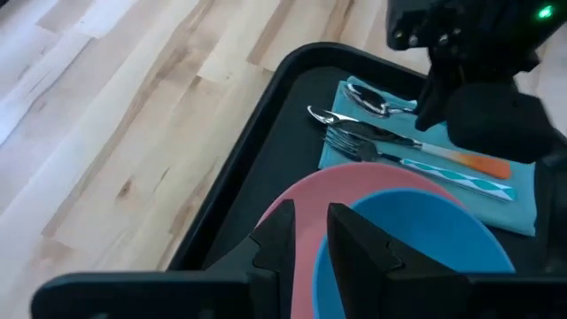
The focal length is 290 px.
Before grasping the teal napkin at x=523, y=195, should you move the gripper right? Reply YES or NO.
YES
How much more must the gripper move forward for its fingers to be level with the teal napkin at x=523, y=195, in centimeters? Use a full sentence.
The axial distance from the jaws to the teal napkin at x=523, y=195 is 18.0 cm.
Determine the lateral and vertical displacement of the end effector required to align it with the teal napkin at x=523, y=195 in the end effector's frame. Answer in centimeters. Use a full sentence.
In the gripper frame, pointing the fingers straight at the teal napkin at x=523, y=195 calls for a shift of 24.5 cm to the right and 8.3 cm down.
